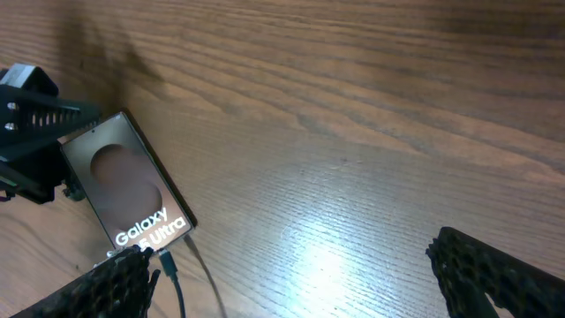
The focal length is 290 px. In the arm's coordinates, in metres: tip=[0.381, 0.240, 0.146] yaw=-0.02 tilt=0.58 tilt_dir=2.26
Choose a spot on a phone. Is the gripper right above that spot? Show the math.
Phone: pixel (144, 213)
Spot straight below the gripper: (355, 200)
Error right in the image ≈ -0.223 m
Error up in the image ≈ -0.026 m
Image right, in the arm's axes = (cos(yaw), sin(yaw)) = (cos(-0.02), sin(-0.02)) = (1.000, -0.020)
Image up, in the arm's axes = (-sin(yaw), cos(yaw)) = (0.020, 1.000)
Move = error right × image right + error up × image up = -0.223 × (1.000, -0.020) + (-0.026) × (0.020, 1.000) = (-0.224, -0.022) m
Target = tip + move = (0.381, 0.240) + (-0.224, -0.022) = (0.157, 0.218) m
Length of the move = √((-0.224)² + (-0.022)²) = 0.225 m
Lined up (within 0.02 m)? 0.225 ≥ 0.02, so no
